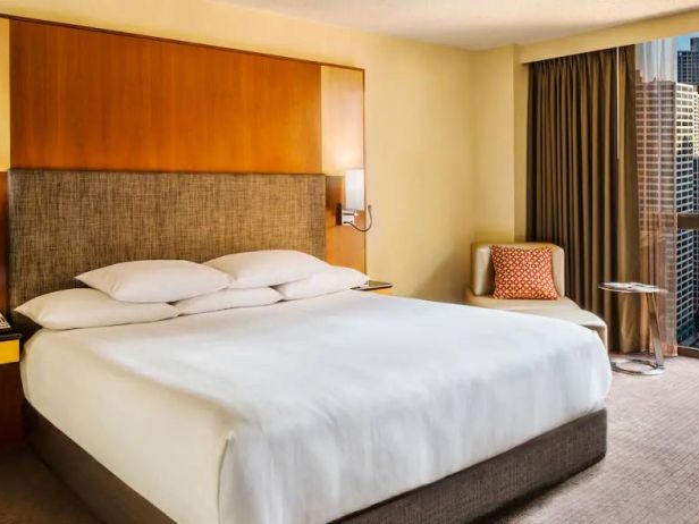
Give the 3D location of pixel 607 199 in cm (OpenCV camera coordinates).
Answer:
(178, -43, 480)

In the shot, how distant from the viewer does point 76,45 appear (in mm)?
3322

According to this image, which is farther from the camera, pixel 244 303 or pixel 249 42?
pixel 249 42

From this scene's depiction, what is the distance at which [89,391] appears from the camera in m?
2.27

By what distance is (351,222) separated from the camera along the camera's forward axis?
454 centimetres

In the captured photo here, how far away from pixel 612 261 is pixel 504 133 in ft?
4.10

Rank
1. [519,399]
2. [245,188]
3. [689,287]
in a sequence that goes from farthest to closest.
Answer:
1. [689,287]
2. [245,188]
3. [519,399]

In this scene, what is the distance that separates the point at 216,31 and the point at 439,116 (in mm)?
1930

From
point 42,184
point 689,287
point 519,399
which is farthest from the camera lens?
point 689,287

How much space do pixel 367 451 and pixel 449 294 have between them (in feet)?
11.7

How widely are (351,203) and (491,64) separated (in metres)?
1.81

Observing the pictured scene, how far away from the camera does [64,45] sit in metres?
3.28

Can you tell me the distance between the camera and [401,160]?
4953 millimetres

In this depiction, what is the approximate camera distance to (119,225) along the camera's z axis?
11.3ft

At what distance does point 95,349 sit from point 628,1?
3.46 m

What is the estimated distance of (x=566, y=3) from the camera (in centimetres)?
407

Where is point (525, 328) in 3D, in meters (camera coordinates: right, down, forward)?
(0.72, 0.27, 2.82)

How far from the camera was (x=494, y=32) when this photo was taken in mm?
4765

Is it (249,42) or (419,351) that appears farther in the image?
(249,42)

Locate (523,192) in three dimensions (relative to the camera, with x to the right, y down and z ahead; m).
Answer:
(1.33, -0.53, 5.30)

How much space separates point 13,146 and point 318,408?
215cm

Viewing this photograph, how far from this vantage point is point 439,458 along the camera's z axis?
6.96 ft

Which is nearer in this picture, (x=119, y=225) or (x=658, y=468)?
(x=658, y=468)
